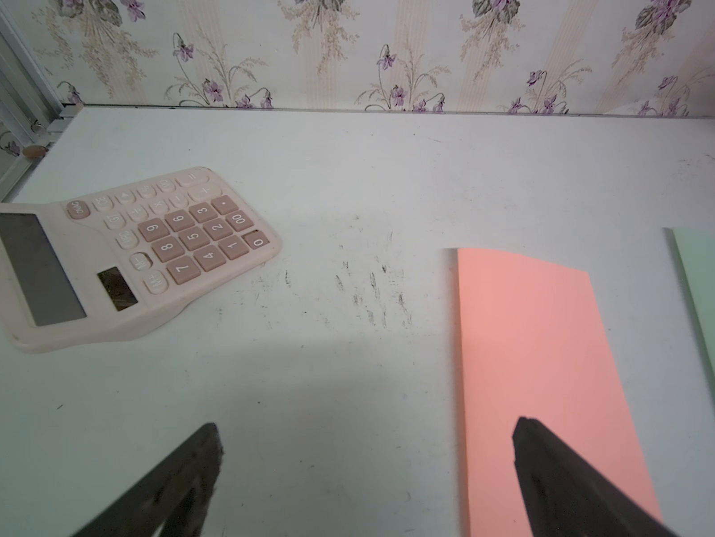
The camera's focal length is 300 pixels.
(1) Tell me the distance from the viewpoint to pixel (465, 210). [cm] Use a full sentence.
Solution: Pixel (465, 210) has a depth from the camera of 28 centimetres.
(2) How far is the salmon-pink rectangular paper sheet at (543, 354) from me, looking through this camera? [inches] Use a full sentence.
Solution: Looking through the camera, the salmon-pink rectangular paper sheet at (543, 354) is about 8 inches away.
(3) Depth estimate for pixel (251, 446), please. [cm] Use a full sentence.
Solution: From the lens, pixel (251, 446) is about 16 centimetres away.
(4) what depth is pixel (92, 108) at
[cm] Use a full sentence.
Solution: Seen from the camera, pixel (92, 108) lies at a depth of 35 centimetres.
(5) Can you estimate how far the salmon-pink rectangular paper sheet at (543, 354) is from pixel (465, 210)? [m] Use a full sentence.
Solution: Taking depth into account, pixel (465, 210) and the salmon-pink rectangular paper sheet at (543, 354) are 0.14 metres apart.
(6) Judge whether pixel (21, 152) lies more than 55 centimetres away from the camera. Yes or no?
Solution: no
